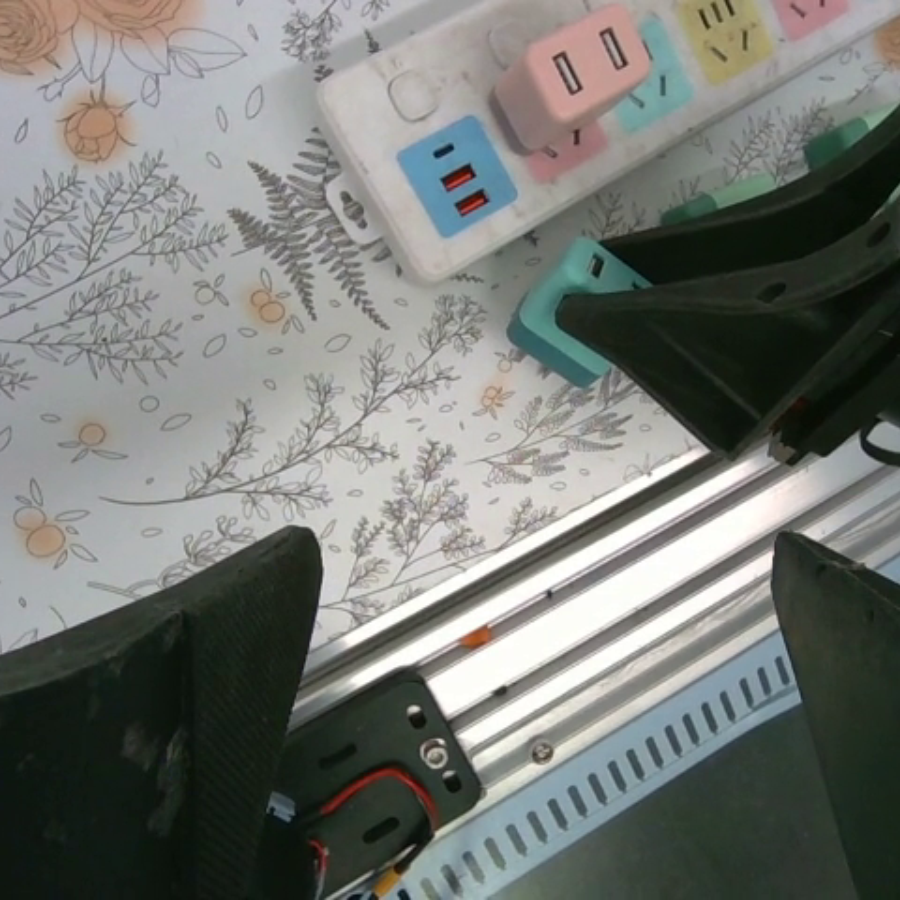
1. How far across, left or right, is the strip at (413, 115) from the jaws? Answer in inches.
About 1.8 inches left.
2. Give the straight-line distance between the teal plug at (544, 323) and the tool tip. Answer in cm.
Distance is 14.6 centimetres.
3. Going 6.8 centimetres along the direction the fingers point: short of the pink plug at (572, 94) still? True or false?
true
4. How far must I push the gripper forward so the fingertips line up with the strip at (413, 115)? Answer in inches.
That'd be 6.9 inches.
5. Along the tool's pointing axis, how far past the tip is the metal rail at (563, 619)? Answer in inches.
About 3.0 inches.
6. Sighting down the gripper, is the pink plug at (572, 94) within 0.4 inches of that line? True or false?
false
